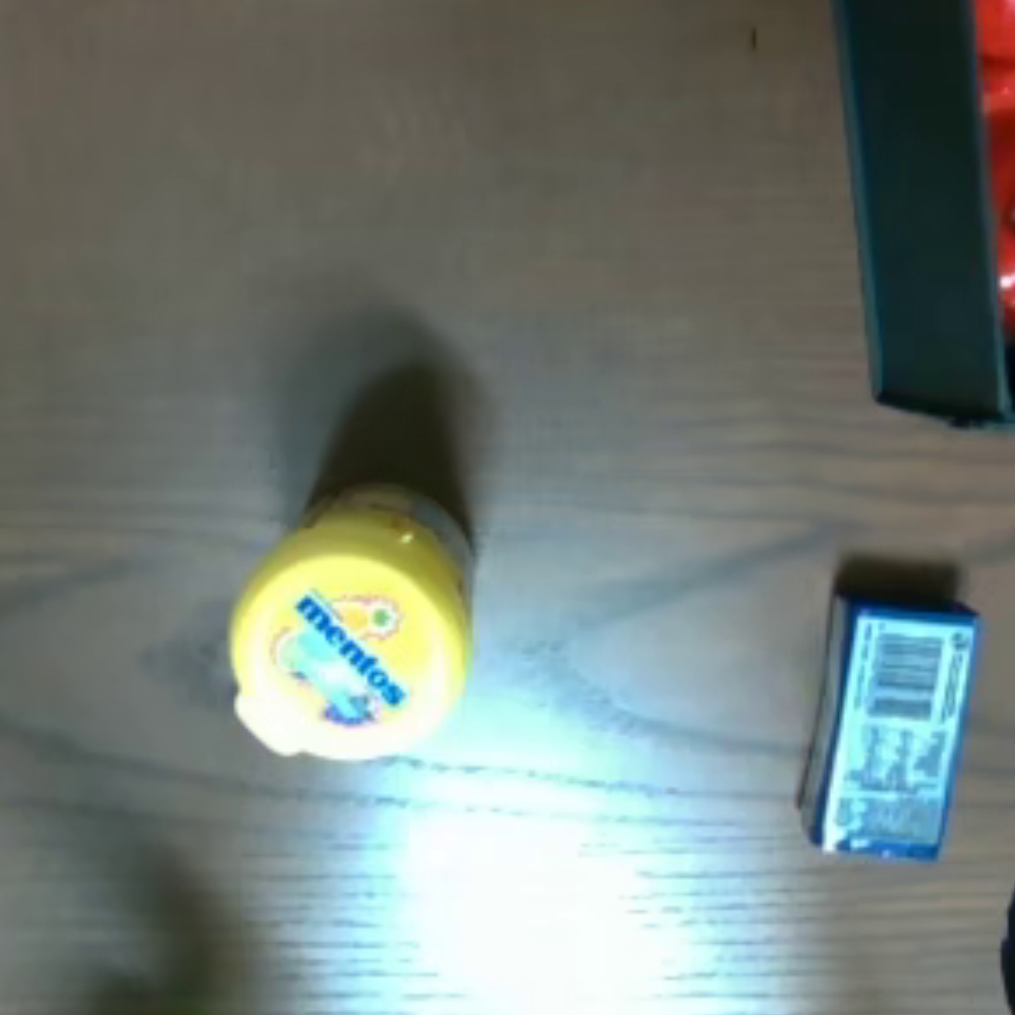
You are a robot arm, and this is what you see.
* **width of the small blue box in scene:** 1.6 inches
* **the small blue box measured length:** 3.0 inches
